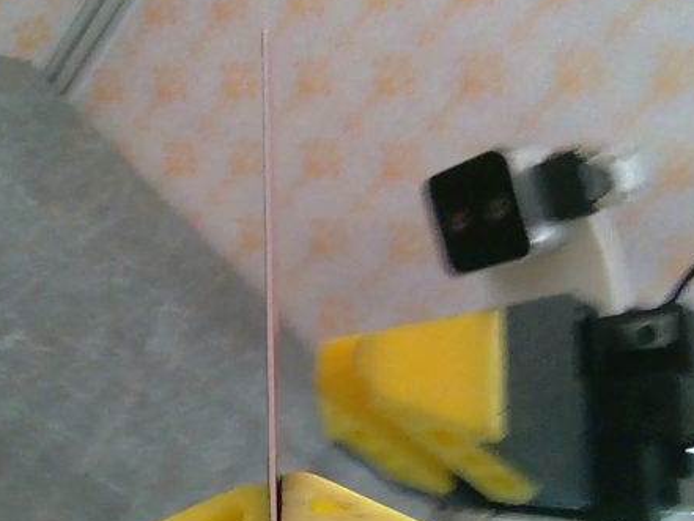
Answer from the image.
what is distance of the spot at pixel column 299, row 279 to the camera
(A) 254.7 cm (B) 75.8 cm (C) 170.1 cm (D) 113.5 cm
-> B
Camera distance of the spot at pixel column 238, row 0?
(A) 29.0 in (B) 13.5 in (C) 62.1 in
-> A
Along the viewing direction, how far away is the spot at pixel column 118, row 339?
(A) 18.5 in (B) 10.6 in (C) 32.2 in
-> A
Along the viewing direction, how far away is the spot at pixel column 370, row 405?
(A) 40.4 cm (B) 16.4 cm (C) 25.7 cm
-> B
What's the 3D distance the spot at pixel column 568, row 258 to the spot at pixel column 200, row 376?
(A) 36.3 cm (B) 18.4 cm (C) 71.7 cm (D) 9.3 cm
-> A
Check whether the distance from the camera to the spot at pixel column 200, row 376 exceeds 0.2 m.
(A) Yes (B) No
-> A
